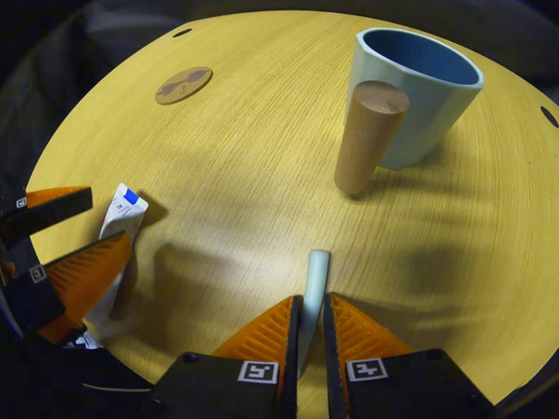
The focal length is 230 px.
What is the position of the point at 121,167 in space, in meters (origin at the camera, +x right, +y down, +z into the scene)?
(-0.182, -0.053, 0.206)

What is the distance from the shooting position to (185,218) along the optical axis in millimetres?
170

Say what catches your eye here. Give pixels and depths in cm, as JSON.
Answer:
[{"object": "cup", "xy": [422, 101], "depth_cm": 8.0}, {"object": "toothbrush", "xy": [315, 286], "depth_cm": 13.3}, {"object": "toothpaste", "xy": [121, 211], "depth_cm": 15.0}]

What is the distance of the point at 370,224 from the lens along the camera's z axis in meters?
0.146

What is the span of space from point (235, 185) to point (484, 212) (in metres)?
0.210

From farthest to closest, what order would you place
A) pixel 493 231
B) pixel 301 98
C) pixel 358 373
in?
pixel 301 98, pixel 493 231, pixel 358 373

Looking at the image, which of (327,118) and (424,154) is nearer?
(424,154)

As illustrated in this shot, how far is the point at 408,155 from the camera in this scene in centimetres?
13.1

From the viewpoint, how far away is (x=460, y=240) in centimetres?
13.0

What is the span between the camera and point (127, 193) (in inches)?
6.30

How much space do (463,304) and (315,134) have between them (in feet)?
0.653

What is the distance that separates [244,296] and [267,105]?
186mm

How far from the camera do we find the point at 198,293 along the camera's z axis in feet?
0.495

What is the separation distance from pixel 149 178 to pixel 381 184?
206mm

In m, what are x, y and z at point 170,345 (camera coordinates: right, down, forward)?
(-0.099, 0.128, 0.141)

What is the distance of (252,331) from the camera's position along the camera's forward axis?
0.327ft

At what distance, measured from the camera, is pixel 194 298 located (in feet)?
0.493

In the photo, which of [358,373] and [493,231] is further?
[493,231]
